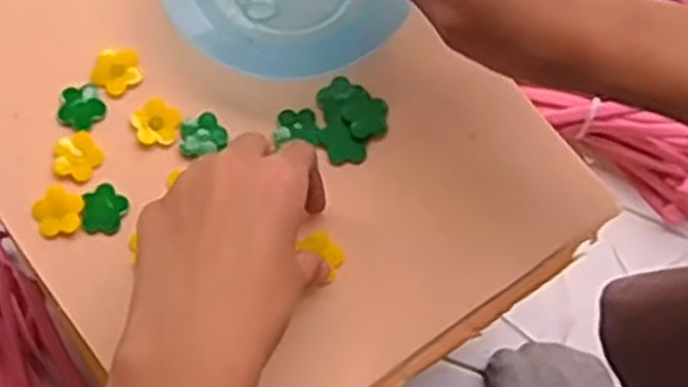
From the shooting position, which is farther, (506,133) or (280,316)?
(506,133)

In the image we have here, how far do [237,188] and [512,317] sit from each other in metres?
0.37

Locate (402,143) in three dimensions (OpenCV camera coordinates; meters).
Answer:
(0.028, -0.024, 0.430)

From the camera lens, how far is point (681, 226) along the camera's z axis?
0.67 metres

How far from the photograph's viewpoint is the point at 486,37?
13.96 inches

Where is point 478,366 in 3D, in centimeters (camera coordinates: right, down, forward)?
(9.5, 12.3, 64.7)

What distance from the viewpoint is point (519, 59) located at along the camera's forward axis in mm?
352

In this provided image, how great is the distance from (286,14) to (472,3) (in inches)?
4.60

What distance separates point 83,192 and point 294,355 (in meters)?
0.13

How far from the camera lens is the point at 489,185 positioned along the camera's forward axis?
42.2 centimetres

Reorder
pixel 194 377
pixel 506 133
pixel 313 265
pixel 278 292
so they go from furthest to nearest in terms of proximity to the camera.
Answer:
1. pixel 506 133
2. pixel 313 265
3. pixel 278 292
4. pixel 194 377

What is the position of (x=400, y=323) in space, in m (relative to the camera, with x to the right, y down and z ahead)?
(0.025, 0.059, 0.411)

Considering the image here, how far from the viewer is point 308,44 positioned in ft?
1.38

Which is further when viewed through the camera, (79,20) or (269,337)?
(79,20)

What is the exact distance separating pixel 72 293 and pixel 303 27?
0.17 m

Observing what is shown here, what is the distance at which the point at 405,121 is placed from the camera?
434 mm

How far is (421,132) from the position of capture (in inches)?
17.02

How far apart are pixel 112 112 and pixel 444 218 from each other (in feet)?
0.55

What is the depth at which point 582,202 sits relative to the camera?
419 millimetres

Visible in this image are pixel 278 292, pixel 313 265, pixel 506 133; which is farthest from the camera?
pixel 506 133

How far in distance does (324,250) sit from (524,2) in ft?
0.47

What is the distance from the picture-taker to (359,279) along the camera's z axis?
0.41 metres
